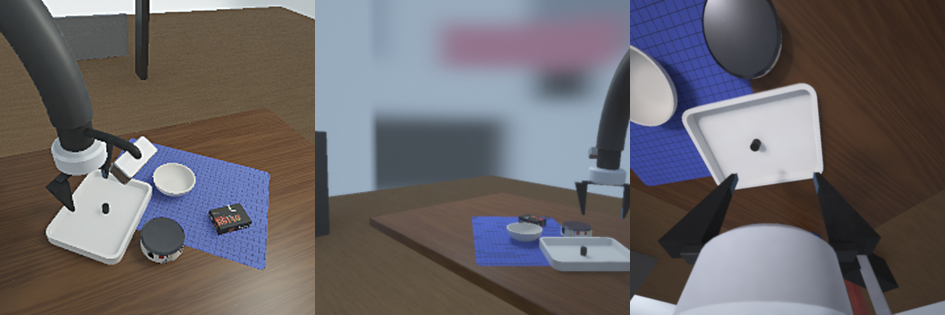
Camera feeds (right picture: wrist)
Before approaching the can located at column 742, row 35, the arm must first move 34 mm left and 133 mm up.
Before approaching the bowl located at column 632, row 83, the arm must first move 207 mm left and 85 mm up.
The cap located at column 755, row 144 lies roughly 88 mm from the fingertips.
